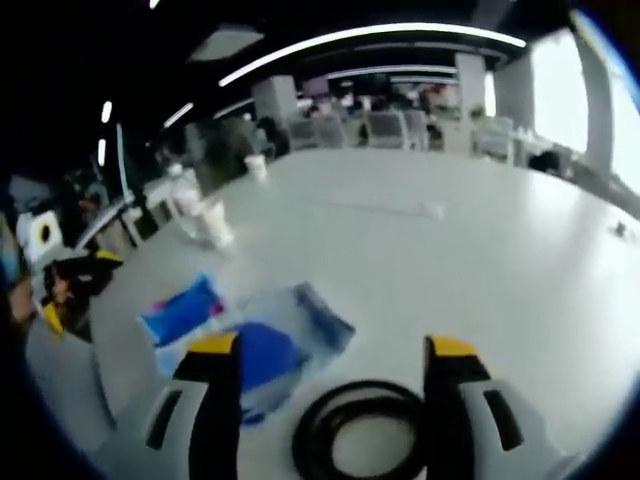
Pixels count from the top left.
proximity winner the surface at 355,123 vs the surface at 311,347 ... the surface at 311,347
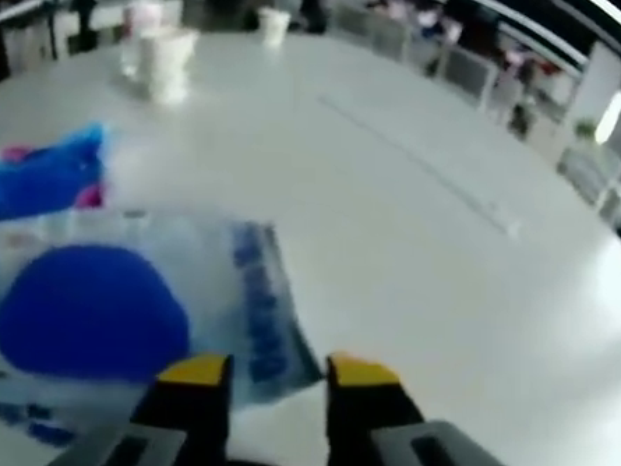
proximity winner the surface at 180,356 vs the surface at 190,11 ... the surface at 180,356
